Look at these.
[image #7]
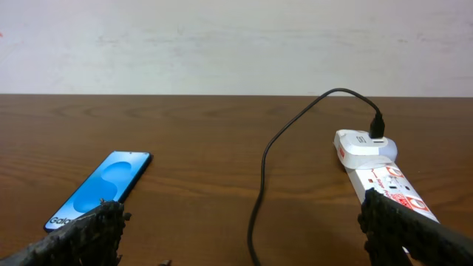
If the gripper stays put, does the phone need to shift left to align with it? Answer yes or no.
No.
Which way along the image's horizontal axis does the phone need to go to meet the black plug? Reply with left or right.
Right.
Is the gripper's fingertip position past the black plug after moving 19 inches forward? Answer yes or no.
Yes.
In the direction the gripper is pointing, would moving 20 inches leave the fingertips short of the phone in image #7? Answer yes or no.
No.
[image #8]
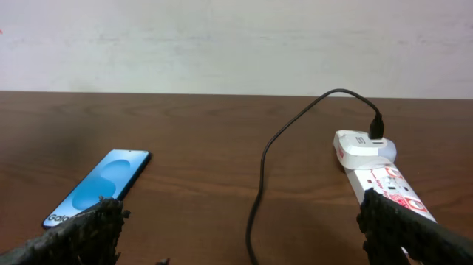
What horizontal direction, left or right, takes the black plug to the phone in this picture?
Left.
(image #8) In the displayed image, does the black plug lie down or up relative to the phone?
Up.
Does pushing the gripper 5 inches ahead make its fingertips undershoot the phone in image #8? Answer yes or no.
Yes.
